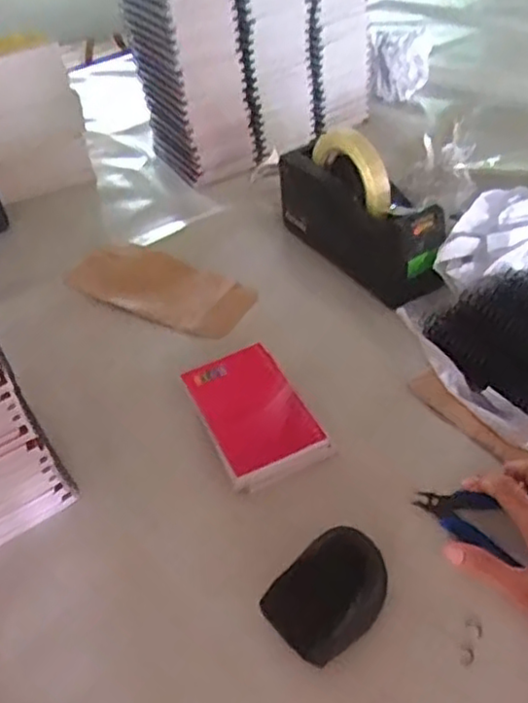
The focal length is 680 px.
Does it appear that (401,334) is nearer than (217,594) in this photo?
No

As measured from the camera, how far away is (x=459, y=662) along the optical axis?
0.416m

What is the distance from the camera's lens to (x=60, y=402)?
0.601 meters

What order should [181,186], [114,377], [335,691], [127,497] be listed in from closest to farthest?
[335,691] < [127,497] < [114,377] < [181,186]

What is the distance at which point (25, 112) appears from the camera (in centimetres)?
80.1

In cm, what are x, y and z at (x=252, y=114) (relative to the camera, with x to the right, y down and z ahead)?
(-1.4, -28.9, 83.8)

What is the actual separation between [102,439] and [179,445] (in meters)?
0.069

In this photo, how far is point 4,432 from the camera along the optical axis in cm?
47.4

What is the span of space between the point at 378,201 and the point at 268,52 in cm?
27.0

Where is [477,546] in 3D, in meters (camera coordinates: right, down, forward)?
(0.150, 0.137, 0.461)

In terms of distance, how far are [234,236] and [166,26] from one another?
0.228 meters

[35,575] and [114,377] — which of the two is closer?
[35,575]

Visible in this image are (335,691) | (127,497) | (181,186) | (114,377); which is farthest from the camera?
(181,186)

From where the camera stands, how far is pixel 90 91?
1132 mm

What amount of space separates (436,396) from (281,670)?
0.255 meters

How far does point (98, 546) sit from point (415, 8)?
3.498 ft

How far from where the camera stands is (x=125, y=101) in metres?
1.074

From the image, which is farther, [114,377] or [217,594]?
[114,377]

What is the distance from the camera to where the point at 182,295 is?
695 millimetres

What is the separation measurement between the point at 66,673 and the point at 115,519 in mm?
115

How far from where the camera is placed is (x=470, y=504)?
48.9 centimetres

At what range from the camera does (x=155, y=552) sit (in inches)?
19.23

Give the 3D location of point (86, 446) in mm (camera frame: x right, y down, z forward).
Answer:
(-148, 80, 567)
